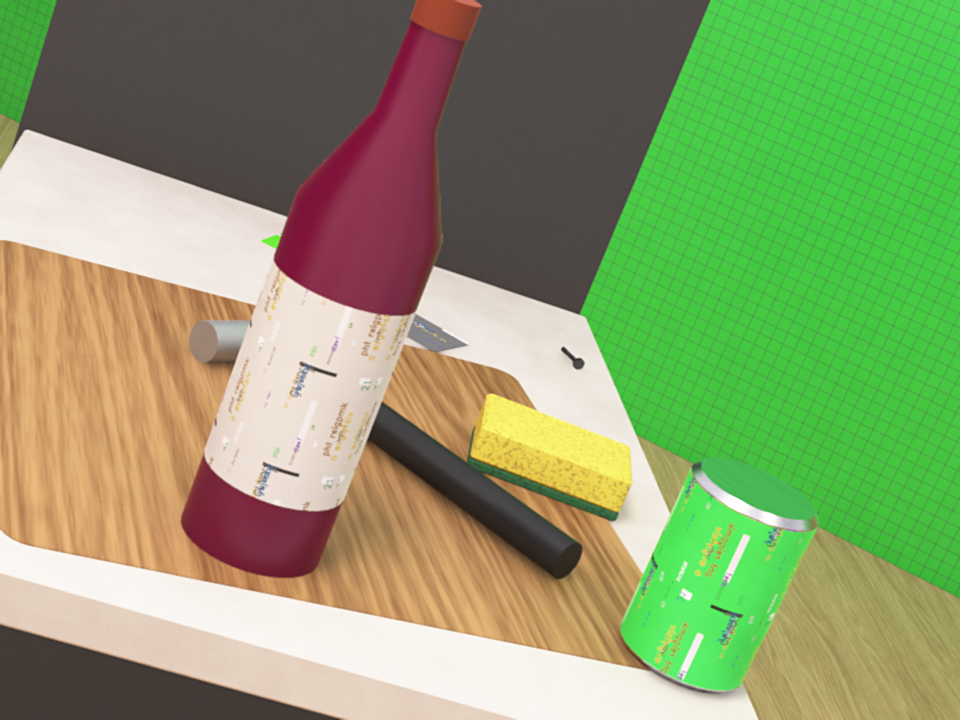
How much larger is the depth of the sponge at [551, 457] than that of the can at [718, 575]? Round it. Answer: roughly 20 cm
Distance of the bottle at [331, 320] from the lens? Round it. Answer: roughly 86 cm
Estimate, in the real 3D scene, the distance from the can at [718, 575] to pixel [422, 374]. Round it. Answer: roughly 39 cm
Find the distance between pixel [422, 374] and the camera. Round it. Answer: roughly 128 cm
